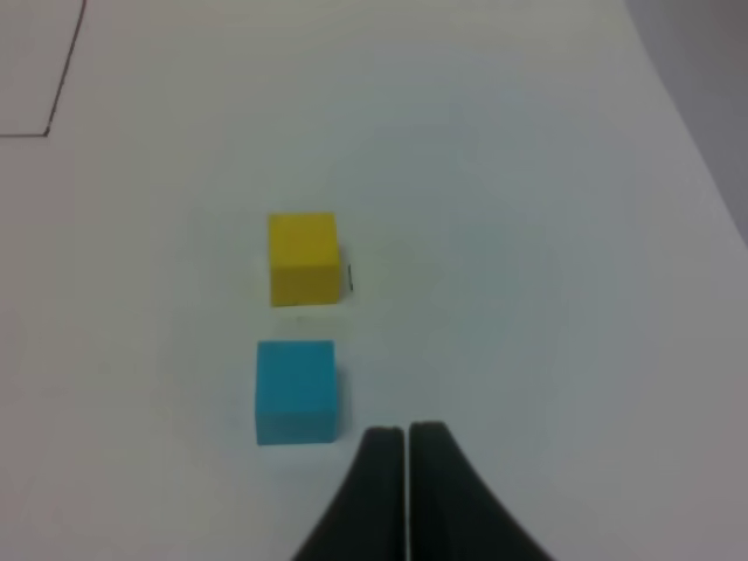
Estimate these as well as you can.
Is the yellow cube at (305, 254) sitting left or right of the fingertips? Left
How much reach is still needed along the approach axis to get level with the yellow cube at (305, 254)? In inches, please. 10.5 in
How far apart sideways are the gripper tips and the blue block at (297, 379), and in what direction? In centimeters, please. Left by 4.0 cm
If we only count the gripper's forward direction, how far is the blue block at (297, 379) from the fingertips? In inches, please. 7.9 in
